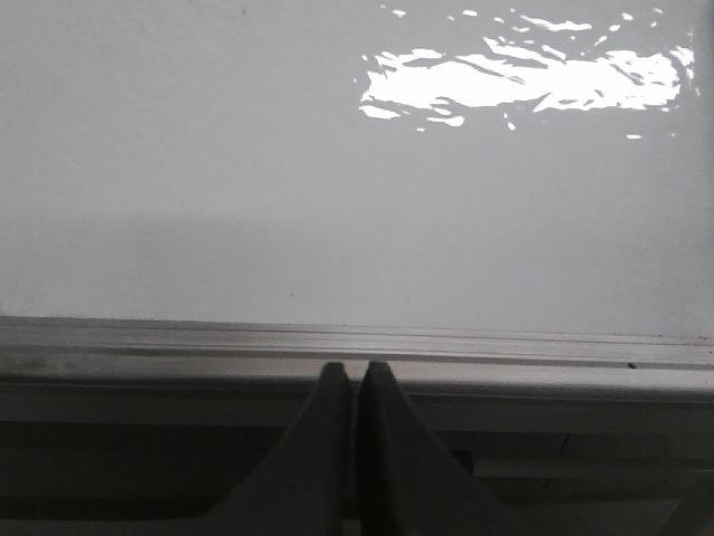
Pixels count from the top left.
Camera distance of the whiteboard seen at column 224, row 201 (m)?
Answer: 0.193 metres.
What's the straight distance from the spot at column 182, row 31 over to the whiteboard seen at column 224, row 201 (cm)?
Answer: Somewhere around 6.5 centimetres.
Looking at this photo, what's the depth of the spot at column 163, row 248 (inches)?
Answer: Maybe 7.4 inches.
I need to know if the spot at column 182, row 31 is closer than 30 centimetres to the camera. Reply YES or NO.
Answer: YES
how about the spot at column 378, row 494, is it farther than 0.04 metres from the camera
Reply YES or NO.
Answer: YES
